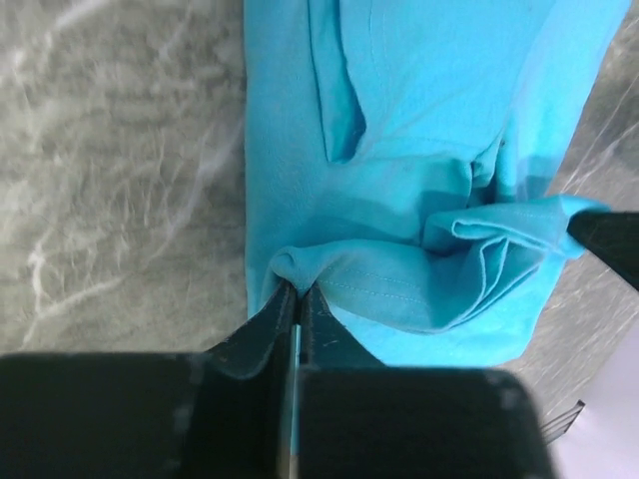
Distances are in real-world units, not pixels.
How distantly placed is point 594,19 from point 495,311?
0.496 feet

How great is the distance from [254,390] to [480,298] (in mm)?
159

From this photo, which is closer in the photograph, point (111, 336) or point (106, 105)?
point (106, 105)

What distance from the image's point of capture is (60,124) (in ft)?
0.363

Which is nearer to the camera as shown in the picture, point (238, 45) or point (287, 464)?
point (287, 464)

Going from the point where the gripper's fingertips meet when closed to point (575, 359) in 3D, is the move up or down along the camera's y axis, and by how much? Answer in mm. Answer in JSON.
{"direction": "down", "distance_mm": 138}

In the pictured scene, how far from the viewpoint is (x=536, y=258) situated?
0.183m

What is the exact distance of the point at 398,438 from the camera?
3.0 centimetres

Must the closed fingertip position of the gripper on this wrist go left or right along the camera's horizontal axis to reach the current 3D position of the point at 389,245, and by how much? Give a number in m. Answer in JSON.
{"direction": "right", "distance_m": 0.039}

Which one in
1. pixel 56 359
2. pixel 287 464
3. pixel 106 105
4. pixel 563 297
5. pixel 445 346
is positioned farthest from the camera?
pixel 563 297

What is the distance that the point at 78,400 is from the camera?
0.032m

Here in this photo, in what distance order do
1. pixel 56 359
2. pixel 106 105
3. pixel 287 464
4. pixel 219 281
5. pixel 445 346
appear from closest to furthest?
1. pixel 56 359
2. pixel 287 464
3. pixel 106 105
4. pixel 219 281
5. pixel 445 346

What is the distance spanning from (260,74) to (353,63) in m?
0.034

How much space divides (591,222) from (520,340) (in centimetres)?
8.8

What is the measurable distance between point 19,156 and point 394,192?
0.452 feet

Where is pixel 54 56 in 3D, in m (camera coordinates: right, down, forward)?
(-0.070, -0.049, 0.103)

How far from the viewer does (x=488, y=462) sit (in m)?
0.029

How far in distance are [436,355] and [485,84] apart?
147mm

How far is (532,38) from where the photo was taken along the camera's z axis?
0.163 m

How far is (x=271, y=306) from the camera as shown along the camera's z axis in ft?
0.371

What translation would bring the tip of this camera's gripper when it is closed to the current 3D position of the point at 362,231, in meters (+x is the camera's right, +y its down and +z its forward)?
(0.026, -0.023, 0.030)

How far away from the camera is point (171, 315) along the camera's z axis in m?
0.162

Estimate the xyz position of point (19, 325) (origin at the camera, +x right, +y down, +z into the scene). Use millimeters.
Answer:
(-103, 29, 133)

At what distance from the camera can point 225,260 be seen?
0.530 feet

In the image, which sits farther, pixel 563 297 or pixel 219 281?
pixel 563 297

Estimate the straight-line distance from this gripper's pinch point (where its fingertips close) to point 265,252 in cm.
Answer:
2.2

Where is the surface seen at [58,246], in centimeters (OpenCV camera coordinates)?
(-8.5, 0.2, 12.7)
